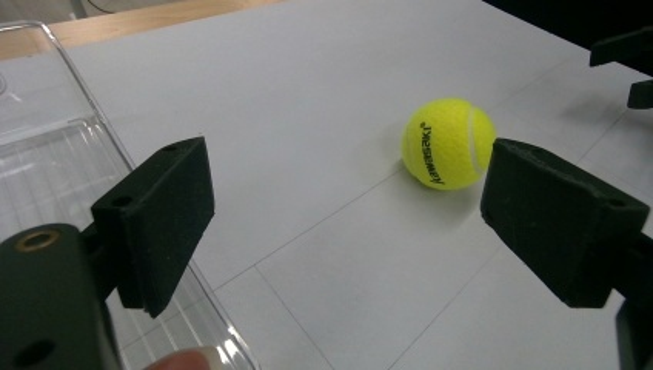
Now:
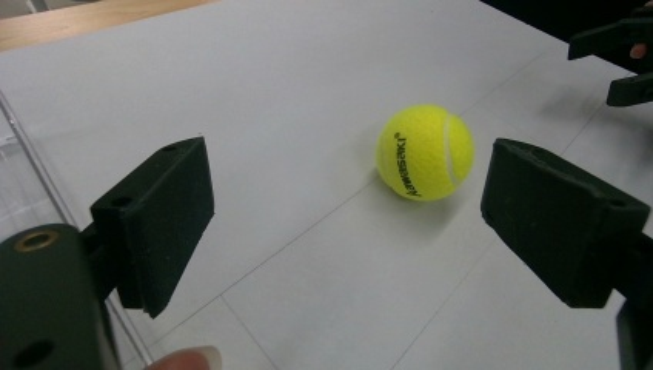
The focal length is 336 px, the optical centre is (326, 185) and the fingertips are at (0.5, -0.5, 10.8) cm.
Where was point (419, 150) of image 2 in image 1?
[444, 138]
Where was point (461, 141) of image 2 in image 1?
[484, 131]
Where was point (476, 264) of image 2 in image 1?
[498, 250]
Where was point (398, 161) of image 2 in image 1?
[423, 148]
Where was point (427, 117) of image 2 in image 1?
[452, 108]
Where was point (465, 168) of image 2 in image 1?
[487, 158]
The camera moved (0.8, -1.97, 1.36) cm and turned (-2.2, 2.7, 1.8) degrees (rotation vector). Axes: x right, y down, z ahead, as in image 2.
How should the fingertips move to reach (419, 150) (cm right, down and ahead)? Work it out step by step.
Same point in image 1: (444, 138)
Lens distortion: small
Without the rotation = (444, 138) rotated by (2.2, -2.7, -1.8) degrees = (425, 122)
Disparity in y = 122 - 150 = -28 px
Pixels from centre = 122 - 185 = -63 px
Depth = (focal length * move down - pixels from centre * move ahead) / disparity = (336 * (-1.97) - (-63) * 1.36) / (-28) = (-661.92 - (-85.68)) / (-28) = -576.24 / (-28) = 20.6 cm
Right of the camera = (x - centre x) * depth / focal length = (419 - 326) * 20.6 / 336 = 5.7 cm
Down from the camera = (y - centre y) * depth / focal length = (150 - 185) * 20.6 / 336 = -2.1 cm
Offset = (right, down, depth) - fingertips = (5.7, -2.1, 20.6) - (0.5, -0.5, 10.8) = (5.2, -1.6, 9.8) cm
Would the fingertips close on that exact spot? no
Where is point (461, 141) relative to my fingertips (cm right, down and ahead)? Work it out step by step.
Same point in image 1: (484, 131)
Lens distortion: small
Without the rotation = (484, 131) rotated by (2.2, -2.7, -1.8) degrees = (464, 114)
Disparity in y = 114 - 141 = -27 px
Pixels from centre = 114 - 185 = -71 px
Depth = (focal length * move down - pixels from centre * move ahead) / disparity = (336 * (-1.97) - (-71) * 1.36) / (-27) = (-661.92 - (-96.56)) / (-27) = -565.36 / (-27) = 20.9 cm
Right of the camera = (x - centre x) * depth / focal length = (461 - 326) * 20.9 / 336 = 8.4 cm
Down from the camera = (y - centre y) * depth / focal length = (141 - 185) * 20.9 / 336 = -2.7 cm
Offset = (right, down, depth) - fingertips = (8.4, -2.7, 20.9) - (0.5, -0.5, 10.8) = (7.9, -2.2, 10.1) cm
Would the fingertips close on that exact spot? no
